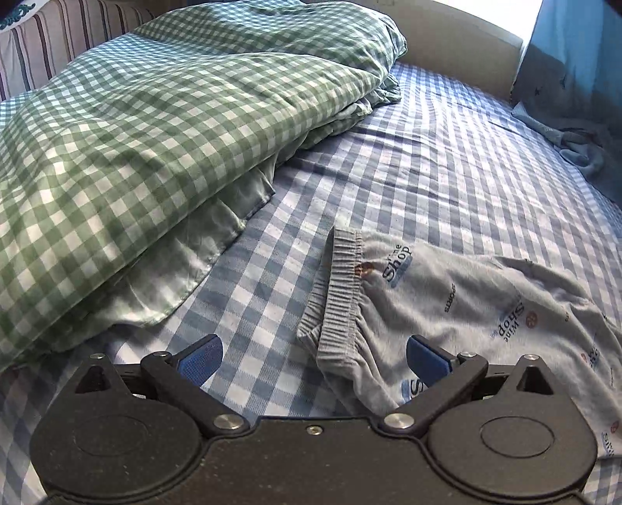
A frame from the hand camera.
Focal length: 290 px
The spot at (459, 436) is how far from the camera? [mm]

52 mm.

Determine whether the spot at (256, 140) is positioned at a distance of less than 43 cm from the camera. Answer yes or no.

Yes.

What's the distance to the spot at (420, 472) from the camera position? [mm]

44 mm.

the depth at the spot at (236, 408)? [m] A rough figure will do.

0.19 m.

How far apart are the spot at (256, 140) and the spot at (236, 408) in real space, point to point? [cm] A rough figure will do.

23 cm.

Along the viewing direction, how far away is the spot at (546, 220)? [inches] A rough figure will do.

14 in.

